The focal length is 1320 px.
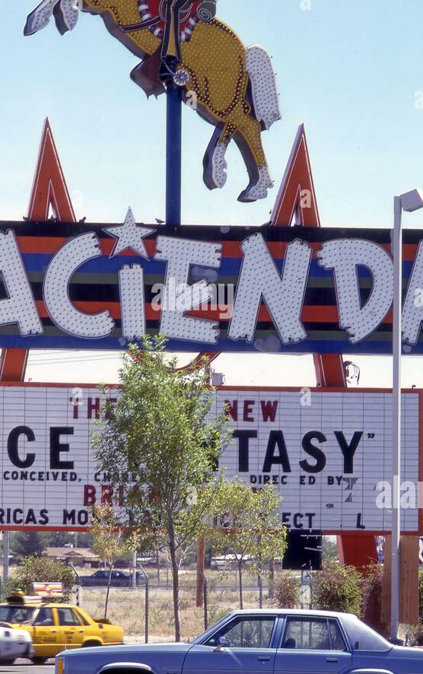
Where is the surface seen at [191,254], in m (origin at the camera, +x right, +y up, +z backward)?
(-0.53, 2.17, -34.87)

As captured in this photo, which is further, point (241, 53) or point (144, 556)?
point (241, 53)

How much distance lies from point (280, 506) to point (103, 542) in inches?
374

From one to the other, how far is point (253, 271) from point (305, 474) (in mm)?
5543

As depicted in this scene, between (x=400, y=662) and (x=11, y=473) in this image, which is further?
(x=11, y=473)

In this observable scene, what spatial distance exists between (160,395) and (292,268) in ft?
36.2

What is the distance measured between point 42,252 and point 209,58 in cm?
688

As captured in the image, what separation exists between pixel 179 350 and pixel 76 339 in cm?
275

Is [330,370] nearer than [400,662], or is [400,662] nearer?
[400,662]

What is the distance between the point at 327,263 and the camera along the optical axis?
35.2m

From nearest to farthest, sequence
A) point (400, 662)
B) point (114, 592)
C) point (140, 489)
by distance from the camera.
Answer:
point (400, 662), point (140, 489), point (114, 592)

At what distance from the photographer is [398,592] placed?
73.2 ft

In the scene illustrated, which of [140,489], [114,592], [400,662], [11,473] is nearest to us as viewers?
[400,662]

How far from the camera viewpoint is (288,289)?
3512cm

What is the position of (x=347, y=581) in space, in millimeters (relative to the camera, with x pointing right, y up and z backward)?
(3596, -6478, -35133)

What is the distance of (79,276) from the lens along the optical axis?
34700 mm

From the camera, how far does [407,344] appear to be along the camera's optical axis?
3502 centimetres

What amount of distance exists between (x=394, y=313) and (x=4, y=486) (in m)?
15.3

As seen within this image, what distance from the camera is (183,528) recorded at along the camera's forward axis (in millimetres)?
25035

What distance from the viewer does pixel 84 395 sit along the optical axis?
3465 centimetres

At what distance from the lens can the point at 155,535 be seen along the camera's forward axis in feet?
84.1

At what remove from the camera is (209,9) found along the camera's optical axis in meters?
35.3

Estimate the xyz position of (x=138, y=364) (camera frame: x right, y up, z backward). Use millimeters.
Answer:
(-1425, -524, -25671)
